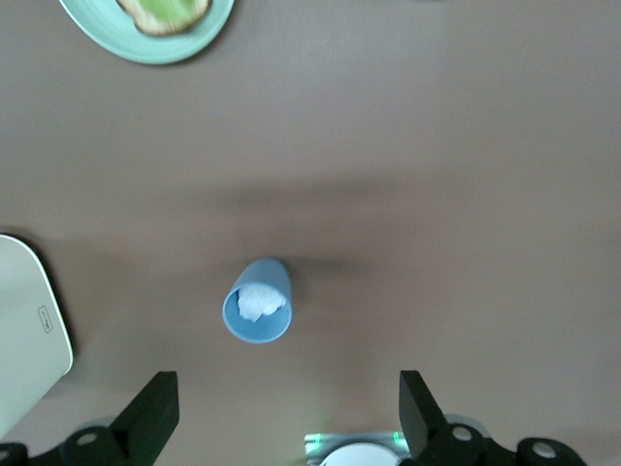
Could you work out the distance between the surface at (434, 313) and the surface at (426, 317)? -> The Euclidean distance from the surface at (434, 313) to the surface at (426, 317) measures 13mm.
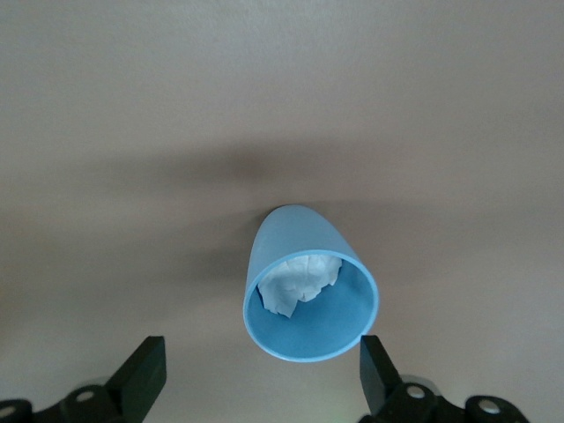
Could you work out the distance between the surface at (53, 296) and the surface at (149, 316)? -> The Euclidean distance from the surface at (53, 296) to the surface at (149, 316) measures 81mm.
